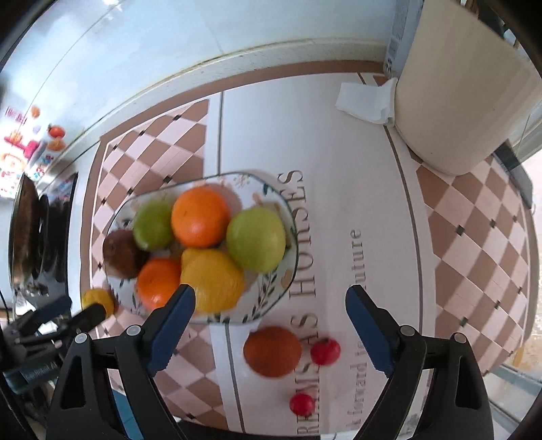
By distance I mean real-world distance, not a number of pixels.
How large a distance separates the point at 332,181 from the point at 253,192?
9.0 cm

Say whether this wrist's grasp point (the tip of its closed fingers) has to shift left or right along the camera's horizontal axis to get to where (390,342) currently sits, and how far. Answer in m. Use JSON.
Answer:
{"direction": "right", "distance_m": 0.045}

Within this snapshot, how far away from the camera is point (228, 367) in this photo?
0.209 meters

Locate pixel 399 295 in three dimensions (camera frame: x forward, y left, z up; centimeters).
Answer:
(18.8, -14.2, -7.2)

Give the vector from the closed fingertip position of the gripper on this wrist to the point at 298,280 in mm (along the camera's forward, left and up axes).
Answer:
(84, -30, -17)

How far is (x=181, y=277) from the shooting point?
17.4cm

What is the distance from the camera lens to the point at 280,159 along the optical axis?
0.791 feet

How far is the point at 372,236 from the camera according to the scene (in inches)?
8.11

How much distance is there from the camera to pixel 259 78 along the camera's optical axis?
0.899ft

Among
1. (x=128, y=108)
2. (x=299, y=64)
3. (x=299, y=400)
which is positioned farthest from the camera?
(x=128, y=108)

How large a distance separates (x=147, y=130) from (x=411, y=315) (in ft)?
1.607

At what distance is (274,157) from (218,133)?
0.095 m

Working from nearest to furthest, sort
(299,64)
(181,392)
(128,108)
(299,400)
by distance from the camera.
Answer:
(299,400), (181,392), (299,64), (128,108)

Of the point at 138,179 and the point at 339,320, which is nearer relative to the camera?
the point at 339,320

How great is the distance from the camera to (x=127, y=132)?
0.320 m

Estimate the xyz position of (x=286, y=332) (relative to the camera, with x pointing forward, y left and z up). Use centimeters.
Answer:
(17.8, -1.5, -9.5)

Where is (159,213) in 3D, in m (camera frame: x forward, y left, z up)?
(0.203, 0.119, 0.018)

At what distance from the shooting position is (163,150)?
284 mm

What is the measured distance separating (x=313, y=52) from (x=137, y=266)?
1.332ft

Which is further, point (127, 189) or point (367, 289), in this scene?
point (127, 189)

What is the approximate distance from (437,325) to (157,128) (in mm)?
509

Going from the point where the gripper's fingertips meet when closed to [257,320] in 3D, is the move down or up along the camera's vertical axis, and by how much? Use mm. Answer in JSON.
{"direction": "down", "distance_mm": 63}

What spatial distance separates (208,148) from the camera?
0.870 ft

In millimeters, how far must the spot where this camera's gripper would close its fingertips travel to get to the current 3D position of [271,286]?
74

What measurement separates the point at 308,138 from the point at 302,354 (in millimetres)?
253

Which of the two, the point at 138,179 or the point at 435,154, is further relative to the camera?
the point at 138,179

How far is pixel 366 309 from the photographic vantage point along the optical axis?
3.32 inches
